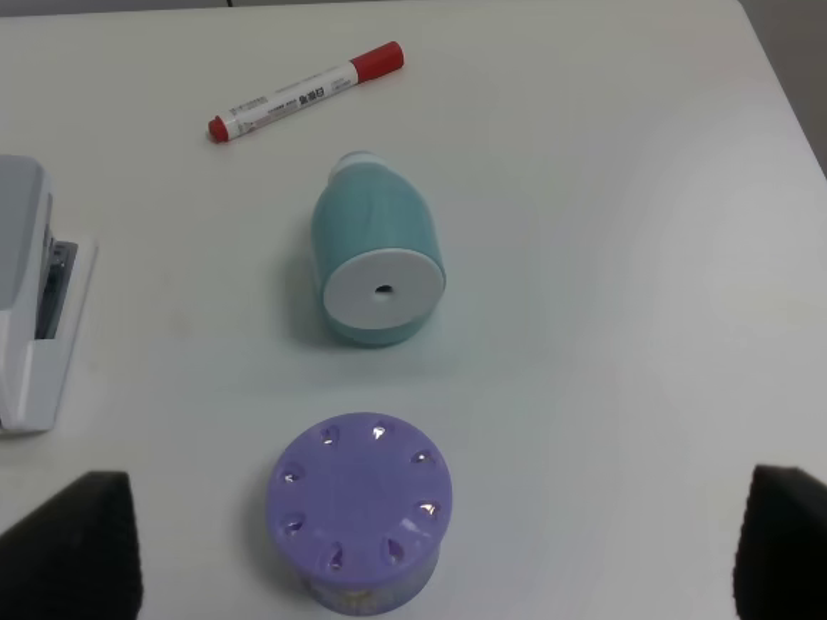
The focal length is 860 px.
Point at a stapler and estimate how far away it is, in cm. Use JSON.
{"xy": [7, 317], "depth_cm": 39.8}
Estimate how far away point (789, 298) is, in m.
0.477
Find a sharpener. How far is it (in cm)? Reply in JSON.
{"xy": [377, 251], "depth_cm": 38.6}
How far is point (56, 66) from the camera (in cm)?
61.7
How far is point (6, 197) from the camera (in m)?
0.421
